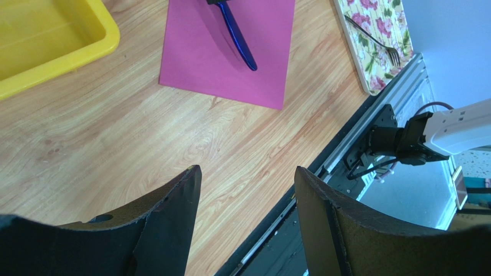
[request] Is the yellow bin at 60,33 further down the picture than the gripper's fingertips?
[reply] Nope.
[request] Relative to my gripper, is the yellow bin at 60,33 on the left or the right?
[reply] From what I can see, left.
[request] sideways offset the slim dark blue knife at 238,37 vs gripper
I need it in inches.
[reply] 0.7 inches to the left, roughly.
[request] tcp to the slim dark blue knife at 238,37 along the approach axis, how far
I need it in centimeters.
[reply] Still 25.6 centimeters.
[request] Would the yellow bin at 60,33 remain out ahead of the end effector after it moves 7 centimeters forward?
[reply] yep
